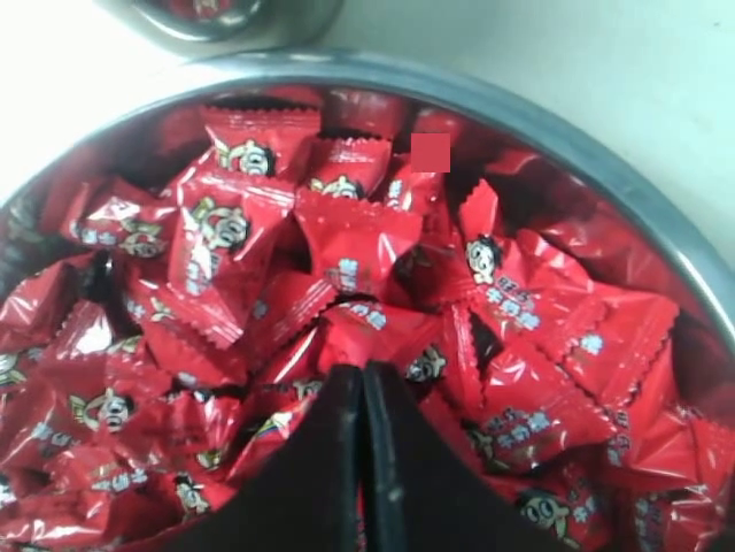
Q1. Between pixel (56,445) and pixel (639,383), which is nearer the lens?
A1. Pixel (639,383) is closest.

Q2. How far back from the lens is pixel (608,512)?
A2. 13.9 centimeters or so.

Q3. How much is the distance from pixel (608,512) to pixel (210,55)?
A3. About 15.1 centimeters.

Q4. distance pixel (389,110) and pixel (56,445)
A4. I'd say 12.7 centimeters.

